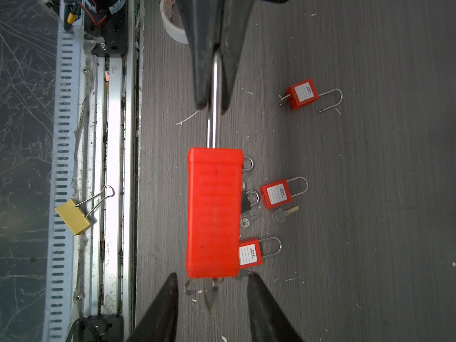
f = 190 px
Q: If the yellow binder clip at (73, 217) is to end up where the big red padlock at (214, 213) is now, must it go right or left in the camera view?
A: right
Q: Suppose the rail at (113, 147) and the big red padlock at (214, 213) switched positions. On which side of the big red padlock at (214, 213) would the rail at (113, 147) then be, left or right?
A: right
Q: Going to the rail at (113, 147) and then back again, does the gripper move leftward first, in the camera's view?
A: yes
Q: If you index the photo as a matrix with rows counted from the top, does the yellow binder clip at (73, 217) sit in an earlier row than the rail at (113, 147)?
A: no
